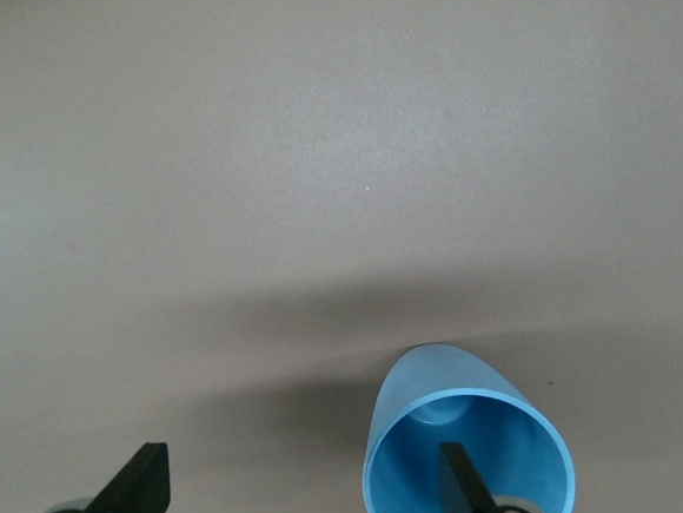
To line the gripper up with the blue cup in its own frame, it must move 0.016 metres up.
The lateral offset of the blue cup from the gripper fingertips is 0.052 metres right.
Seen from the camera, the blue cup lies at a depth of 0.178 metres.
